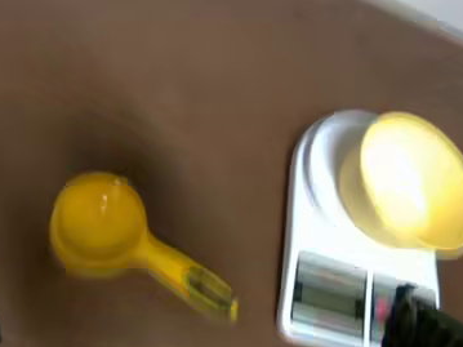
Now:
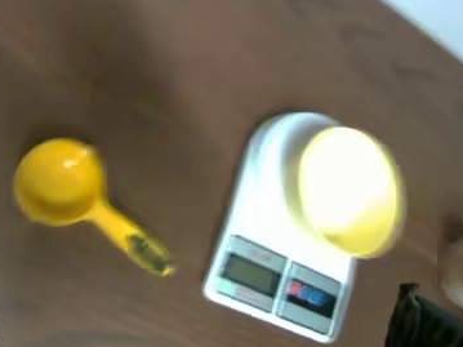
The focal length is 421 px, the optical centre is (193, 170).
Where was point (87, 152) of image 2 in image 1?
[119, 183]
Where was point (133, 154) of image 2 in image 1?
[171, 185]
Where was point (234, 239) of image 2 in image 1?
[302, 258]
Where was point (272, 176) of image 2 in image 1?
[326, 184]
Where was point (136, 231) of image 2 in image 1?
[191, 266]
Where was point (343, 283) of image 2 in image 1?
[436, 290]
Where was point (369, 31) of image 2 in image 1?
[384, 33]
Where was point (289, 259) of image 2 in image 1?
[369, 272]
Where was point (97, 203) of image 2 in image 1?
[140, 238]
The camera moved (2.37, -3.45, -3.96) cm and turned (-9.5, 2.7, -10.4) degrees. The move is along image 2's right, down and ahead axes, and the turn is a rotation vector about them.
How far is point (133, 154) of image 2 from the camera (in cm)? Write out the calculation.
Match in image 1: (171, 185)
Lens distortion: small
Corrected for the turn = (171, 185) rotated by (9.5, -2.7, 10.4) degrees = (155, 109)
Shift in y = 109 − 154 = -45 px
Pixels from centre = 109 − 170 = -61 px
Depth = (focal length × move down − pixels from centre × move ahead) / shift = (421 × (-3.45) − (-61) × (-3.96)) / (-45) = (-1452.45 − 241.56) / (-45) = -1694.01 / (-45) = 37.6 cm
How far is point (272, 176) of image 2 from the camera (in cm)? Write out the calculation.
Match in image 1: (326, 184)
Lens distortion: small
Corrected for the turn = (326, 184) rotated by (9.5, -2.7, 10.4) degrees = (307, 136)
Shift in y = 136 − 176 = -40 px
Pixels from centre = 136 − 170 = -34 px
Depth = (focal length × move down − pixels from centre × move ahead) / shift = (421 × (-3.45) − (-34) × (-3.96)) / (-40) = (-1452.45 − 134.64) / (-40) = -1587.09 / (-40) = 39.7 cm
